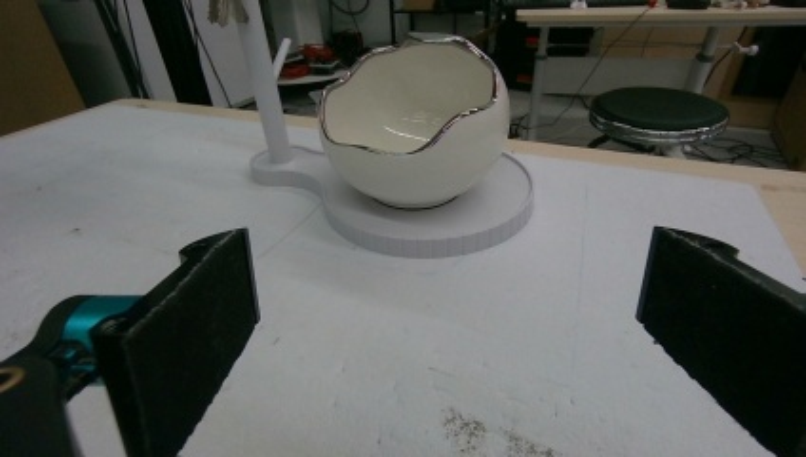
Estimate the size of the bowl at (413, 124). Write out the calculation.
Physical size ≈ 12.3 cm
Opposite edges: (325, 153), (506, 96)
Size in pixels = √((506 − 325)² + (153 − 96)²) = 190 px
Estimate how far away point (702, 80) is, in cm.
156.4
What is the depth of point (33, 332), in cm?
23.6
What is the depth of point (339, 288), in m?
0.26
